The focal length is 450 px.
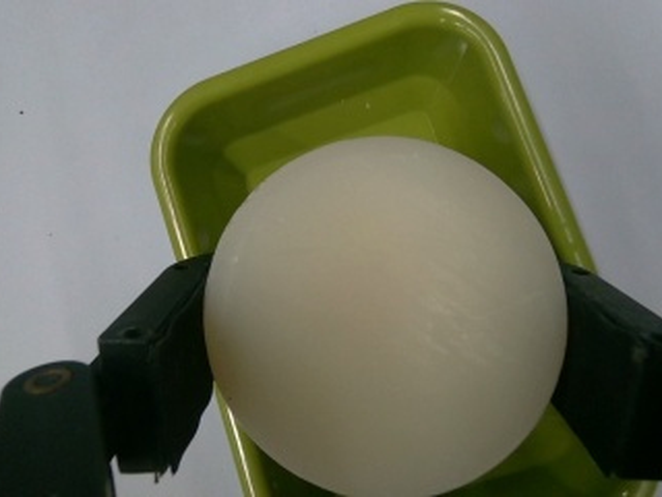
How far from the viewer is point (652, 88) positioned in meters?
0.14

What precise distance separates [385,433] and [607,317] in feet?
0.13

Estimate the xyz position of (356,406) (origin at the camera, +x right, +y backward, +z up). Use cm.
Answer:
(0.4, -6.6, -2.3)

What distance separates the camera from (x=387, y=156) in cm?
7.3

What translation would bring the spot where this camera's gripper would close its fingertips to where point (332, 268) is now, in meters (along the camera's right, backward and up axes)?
(-0.008, 0.044, 0.003)

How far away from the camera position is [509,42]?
0.14 m

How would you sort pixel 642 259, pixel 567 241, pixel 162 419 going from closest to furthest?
pixel 162 419, pixel 567 241, pixel 642 259

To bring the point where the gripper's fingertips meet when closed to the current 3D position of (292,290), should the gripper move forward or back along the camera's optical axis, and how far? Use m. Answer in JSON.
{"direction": "back", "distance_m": 0.043}

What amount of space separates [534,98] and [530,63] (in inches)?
0.45

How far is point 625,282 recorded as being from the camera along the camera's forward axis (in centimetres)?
13.1

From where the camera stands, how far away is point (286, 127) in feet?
0.42

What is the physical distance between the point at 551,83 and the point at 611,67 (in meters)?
0.02

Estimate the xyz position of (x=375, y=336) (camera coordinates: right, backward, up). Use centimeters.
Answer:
(0.6, -6.6, -1.3)

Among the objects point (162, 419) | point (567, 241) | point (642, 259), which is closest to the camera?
point (162, 419)

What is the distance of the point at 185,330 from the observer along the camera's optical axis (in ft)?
0.23

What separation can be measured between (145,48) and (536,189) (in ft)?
0.45

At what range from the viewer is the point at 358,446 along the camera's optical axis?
67mm

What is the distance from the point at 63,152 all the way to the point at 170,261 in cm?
5.7

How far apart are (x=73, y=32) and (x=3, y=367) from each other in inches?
4.73

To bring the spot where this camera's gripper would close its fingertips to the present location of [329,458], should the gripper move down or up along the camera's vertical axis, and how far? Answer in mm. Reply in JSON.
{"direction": "down", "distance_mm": 26}

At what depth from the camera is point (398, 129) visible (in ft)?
0.43

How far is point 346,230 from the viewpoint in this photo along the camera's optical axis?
69 mm

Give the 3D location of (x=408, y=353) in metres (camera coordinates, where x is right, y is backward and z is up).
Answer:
(0.011, -0.066, -0.015)

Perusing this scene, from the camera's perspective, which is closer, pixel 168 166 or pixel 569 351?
pixel 569 351

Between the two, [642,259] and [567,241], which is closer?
[567,241]

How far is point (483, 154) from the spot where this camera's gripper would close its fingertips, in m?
0.04
